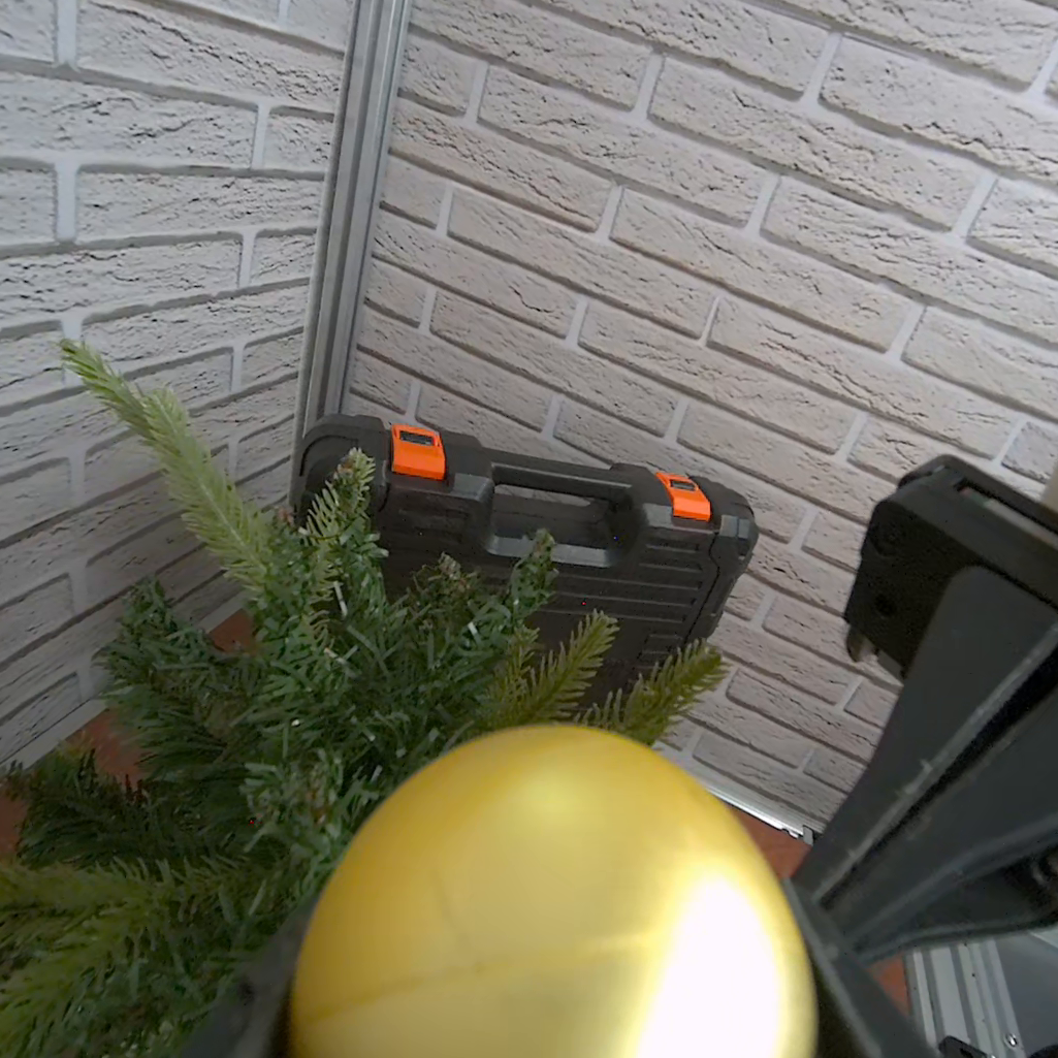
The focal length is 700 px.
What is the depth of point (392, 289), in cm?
72.3
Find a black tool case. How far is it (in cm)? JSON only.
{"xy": [652, 534], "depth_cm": 56.7}
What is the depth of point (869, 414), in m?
0.617
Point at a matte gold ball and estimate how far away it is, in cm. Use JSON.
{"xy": [556, 955], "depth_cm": 6.9}
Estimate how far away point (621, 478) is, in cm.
57.4
